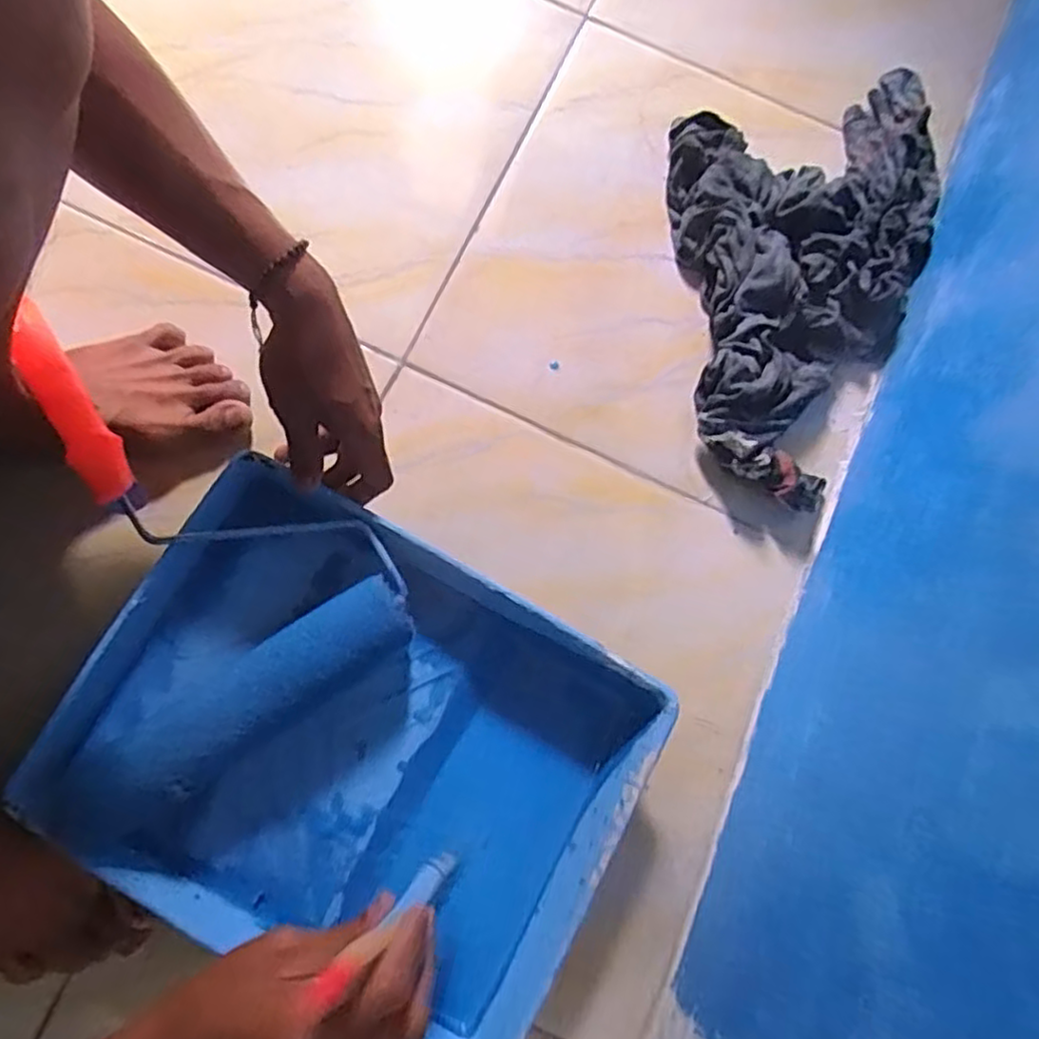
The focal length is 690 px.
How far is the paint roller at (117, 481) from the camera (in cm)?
47.5
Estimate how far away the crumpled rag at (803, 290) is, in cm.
59.2
